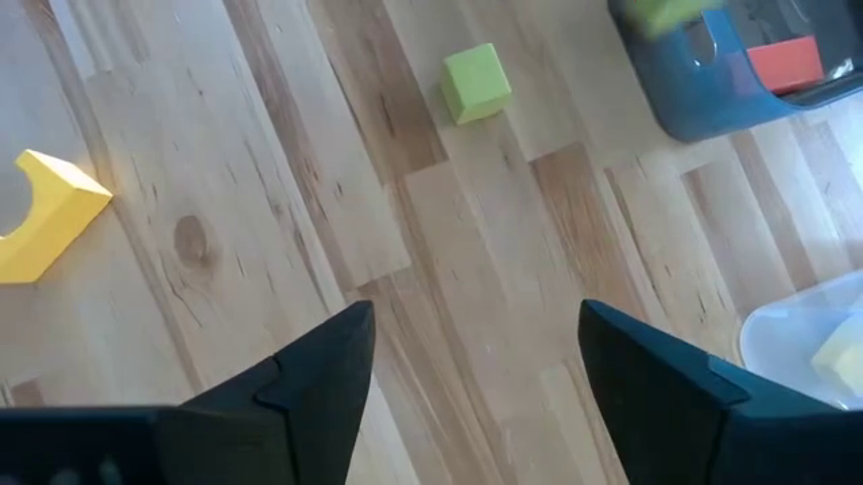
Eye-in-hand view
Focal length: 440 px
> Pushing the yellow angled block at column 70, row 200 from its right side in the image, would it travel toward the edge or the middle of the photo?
The edge
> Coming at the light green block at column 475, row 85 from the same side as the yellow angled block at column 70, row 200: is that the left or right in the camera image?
Left
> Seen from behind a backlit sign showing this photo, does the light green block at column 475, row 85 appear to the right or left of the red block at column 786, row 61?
Right
